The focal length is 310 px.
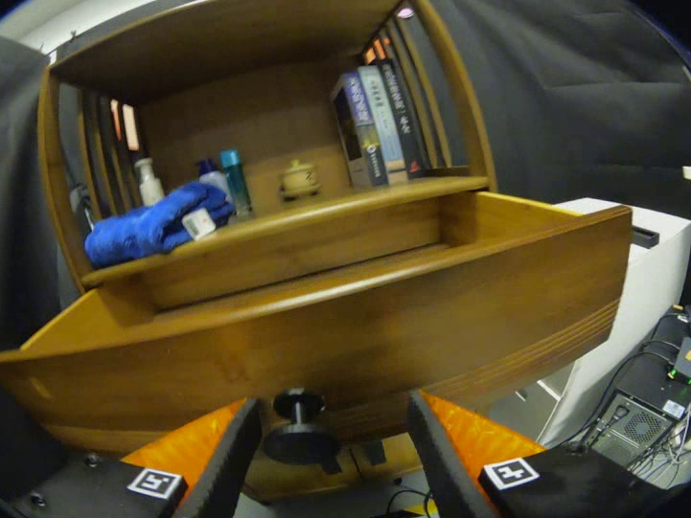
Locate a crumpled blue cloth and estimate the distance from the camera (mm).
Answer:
(150, 226), 300 mm

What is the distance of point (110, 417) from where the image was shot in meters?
0.138

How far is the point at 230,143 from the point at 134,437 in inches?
26.64

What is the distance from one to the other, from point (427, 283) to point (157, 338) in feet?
0.427

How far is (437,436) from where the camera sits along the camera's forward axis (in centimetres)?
9.5

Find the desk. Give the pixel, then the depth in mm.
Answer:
(323,212), 346 mm

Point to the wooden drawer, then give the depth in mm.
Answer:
(323, 342), 140 mm

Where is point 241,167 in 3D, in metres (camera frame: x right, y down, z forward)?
(-0.212, -0.221, 0.597)

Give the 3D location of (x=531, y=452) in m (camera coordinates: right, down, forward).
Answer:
(0.065, 0.073, 0.072)

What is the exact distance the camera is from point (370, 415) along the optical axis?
0.525 feet

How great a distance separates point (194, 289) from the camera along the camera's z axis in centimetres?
47.2

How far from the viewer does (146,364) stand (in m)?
0.128

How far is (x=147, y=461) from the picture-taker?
2.62 inches

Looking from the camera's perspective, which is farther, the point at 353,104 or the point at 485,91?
the point at 485,91

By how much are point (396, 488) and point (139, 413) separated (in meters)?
0.867

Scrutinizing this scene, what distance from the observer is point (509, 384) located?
172 millimetres

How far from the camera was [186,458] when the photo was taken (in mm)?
76

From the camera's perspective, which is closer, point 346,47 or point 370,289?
point 370,289

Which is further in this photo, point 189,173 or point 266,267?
point 189,173

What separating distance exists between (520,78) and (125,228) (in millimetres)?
1521
